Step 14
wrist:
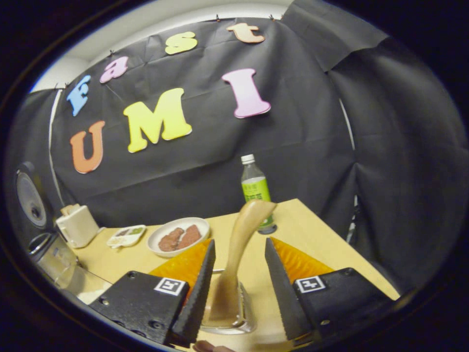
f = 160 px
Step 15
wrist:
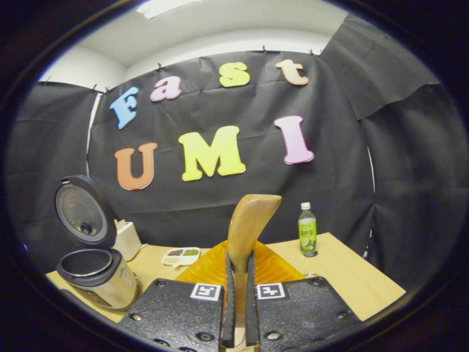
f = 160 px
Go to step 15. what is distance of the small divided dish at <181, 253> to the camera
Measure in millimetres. 577 mm
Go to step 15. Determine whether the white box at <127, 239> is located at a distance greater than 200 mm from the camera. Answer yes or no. yes
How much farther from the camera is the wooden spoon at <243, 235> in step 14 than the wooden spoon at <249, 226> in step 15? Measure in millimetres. 35 mm
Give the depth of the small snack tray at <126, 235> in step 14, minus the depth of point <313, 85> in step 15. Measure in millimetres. -326 mm
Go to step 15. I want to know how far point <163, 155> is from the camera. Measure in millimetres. 835 mm
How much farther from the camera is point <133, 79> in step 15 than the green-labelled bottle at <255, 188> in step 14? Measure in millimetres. 487 mm
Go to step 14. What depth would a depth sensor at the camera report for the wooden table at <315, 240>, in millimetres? 283 mm
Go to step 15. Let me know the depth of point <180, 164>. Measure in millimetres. 847 mm
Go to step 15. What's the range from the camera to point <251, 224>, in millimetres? 100 mm
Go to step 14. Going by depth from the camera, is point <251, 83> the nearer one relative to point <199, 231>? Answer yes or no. no
